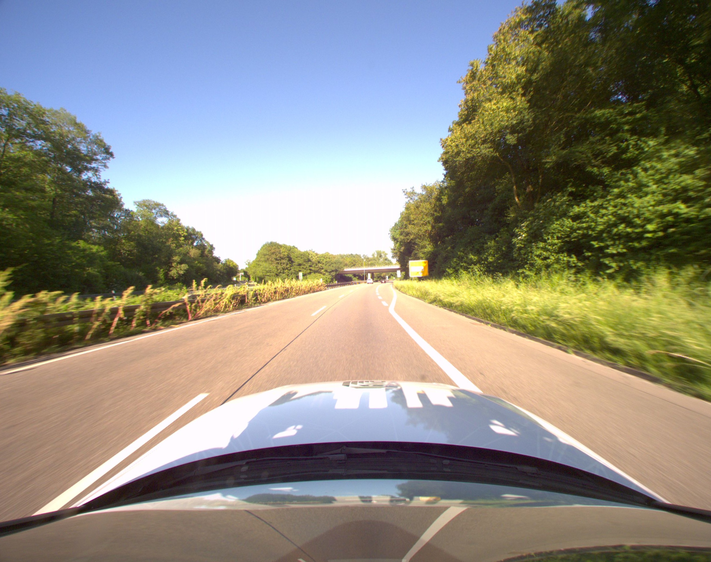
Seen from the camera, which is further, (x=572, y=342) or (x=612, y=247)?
(x=612, y=247)

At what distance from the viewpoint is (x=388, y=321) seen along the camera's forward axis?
30.7ft

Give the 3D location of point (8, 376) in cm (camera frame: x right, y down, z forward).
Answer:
(-511, 138, 386)

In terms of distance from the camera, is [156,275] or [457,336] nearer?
[457,336]

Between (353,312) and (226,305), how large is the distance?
634 cm

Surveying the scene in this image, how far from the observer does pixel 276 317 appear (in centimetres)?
989

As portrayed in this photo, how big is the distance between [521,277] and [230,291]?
14696 mm

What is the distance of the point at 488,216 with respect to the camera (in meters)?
22.1

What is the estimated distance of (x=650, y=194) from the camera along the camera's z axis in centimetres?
811

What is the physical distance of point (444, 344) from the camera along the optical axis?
610 cm

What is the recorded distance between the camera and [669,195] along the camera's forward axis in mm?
7543

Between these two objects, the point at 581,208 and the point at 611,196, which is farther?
the point at 581,208

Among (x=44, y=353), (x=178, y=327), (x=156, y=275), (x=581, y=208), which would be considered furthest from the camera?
(x=156, y=275)

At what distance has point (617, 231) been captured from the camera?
29.2 ft

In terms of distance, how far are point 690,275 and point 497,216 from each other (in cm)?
1589

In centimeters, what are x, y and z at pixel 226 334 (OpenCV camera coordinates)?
(-351, 141, 697)

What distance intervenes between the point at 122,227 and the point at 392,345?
77637 mm

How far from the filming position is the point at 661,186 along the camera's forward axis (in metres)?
8.10

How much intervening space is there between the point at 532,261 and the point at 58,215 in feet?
211

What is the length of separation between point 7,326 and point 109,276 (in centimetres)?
4117

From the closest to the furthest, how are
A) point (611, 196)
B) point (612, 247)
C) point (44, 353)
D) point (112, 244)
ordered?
point (44, 353) → point (612, 247) → point (611, 196) → point (112, 244)

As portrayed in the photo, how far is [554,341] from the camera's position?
20.4ft

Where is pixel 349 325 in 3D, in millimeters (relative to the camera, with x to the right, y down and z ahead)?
(-354, 1428, 8328)
